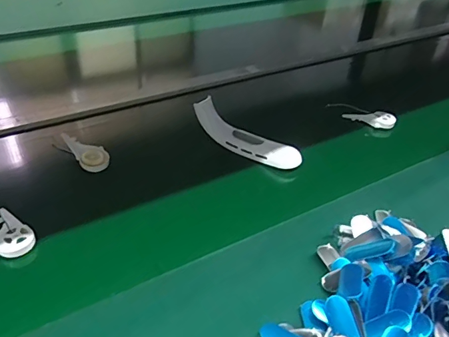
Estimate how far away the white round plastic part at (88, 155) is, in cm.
68.1
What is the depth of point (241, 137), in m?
0.70
